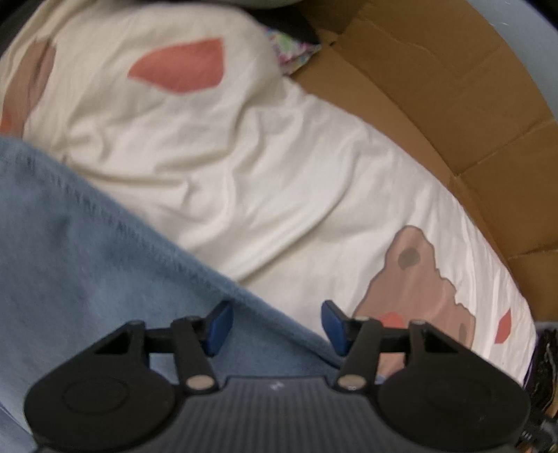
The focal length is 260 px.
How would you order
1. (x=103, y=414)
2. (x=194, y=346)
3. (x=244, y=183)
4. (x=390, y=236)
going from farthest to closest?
(x=390, y=236)
(x=244, y=183)
(x=194, y=346)
(x=103, y=414)

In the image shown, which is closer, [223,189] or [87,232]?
[87,232]

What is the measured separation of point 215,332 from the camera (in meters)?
0.109

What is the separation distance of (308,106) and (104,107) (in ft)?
0.643

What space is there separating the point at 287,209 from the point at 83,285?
0.164 meters

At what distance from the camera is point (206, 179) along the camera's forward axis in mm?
184

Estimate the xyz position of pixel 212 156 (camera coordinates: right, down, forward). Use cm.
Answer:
(-5.0, -7.0, 18.6)

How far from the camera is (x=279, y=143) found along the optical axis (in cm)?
21.5

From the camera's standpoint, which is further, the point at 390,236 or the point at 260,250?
the point at 390,236

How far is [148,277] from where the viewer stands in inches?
5.82

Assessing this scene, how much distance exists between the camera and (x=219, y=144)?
18.6cm

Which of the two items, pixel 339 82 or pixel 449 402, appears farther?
pixel 339 82

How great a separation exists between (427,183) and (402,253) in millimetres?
113

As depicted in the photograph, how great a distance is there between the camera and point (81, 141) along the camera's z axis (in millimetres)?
138

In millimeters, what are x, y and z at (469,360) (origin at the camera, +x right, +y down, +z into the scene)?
(62, 37, 61)

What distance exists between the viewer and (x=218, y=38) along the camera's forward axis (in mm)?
160

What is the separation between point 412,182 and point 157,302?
28.9cm

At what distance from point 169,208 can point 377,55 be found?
1.289ft

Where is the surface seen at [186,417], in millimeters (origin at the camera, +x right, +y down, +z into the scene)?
(-21, 39, 48)

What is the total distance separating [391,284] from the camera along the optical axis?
0.236 m

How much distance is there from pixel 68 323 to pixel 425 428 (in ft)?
0.617

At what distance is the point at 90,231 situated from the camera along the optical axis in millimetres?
135

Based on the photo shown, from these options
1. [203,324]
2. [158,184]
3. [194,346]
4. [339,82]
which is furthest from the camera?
[339,82]
